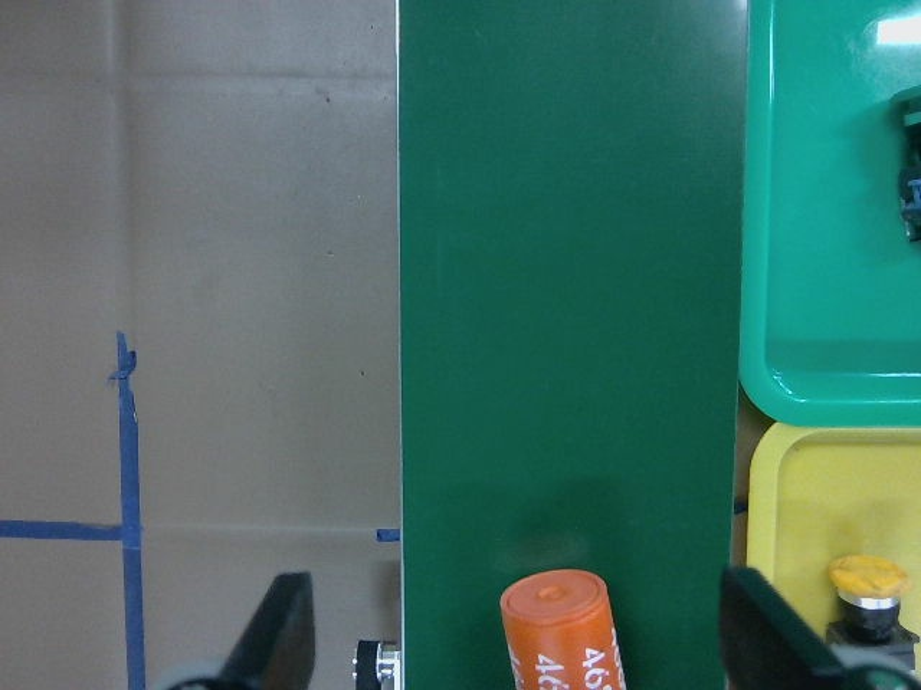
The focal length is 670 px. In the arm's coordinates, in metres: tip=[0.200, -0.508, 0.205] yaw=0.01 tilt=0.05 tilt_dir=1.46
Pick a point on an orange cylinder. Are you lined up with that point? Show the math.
Orange cylinder: at (560, 633)
Going straight down, the gripper lands at: (490, 466)
Error right in the picture ≈ 0.024 m
Error up in the picture ≈ -0.056 m
Picture right, in the arm's axes = (cos(yaw), sin(yaw)) = (cos(0.01), sin(0.01)) = (1.000, 0.010)
Picture up, in the arm's axes = (-sin(yaw), cos(yaw)) = (-0.010, 1.000)
Move = error right × picture right + error up × picture up = 0.024 × (1.000, 0.010) + (-0.056) × (-0.010, 1.000) = (0.025, -0.056) m
Goal = tip + move = (0.200, -0.508) + (0.025, -0.056) = (0.225, -0.564) m
Distance to move = √(0.025² + (-0.056)²) = 0.061 m
Lined up (within 0.02 m)? 0.061 ≥ 0.02, so no
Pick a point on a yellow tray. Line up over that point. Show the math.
Yellow tray: at (806, 490)
Going straight down, the gripper lands at: (490, 466)
Error right in the picture ≈ 0.178 m
Error up in the picture ≈ -0.032 m
Picture right, in the arm's axes = (cos(yaw), sin(yaw)) = (cos(0.01), sin(0.01)) = (1.000, 0.010)
Picture up, in the arm's axes = (-sin(yaw), cos(yaw)) = (-0.010, 1.000)
Move = error right × picture right + error up × picture up = 0.178 × (1.000, 0.010) + (-0.032) × (-0.010, 1.000) = (0.178, -0.030) m
Goal = tip + move = (0.200, -0.508) + (0.178, -0.030) = (0.378, -0.538) m
Distance to move = √(0.178² + (-0.030)²) = 0.181 m
Already lined up (within 0.02 m)? 0.181 ≥ 0.02, so no
